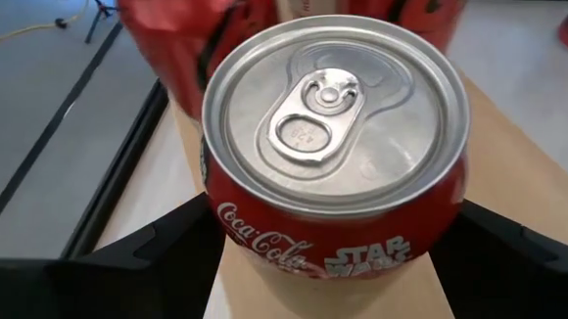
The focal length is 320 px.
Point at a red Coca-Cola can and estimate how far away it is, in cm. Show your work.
Location: (337, 103)
Opposite edges: (203, 147), (464, 147)
Apparent span = 464 - 203 = 261 px
Physical span ≈ 4.9 cm
Distance from the camera = focal length * physical span / apparent span = 320 * 4.9 / 261 = 6.0 cm
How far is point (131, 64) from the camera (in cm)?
176.7
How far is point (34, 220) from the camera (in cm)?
134.9
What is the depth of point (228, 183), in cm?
6.2
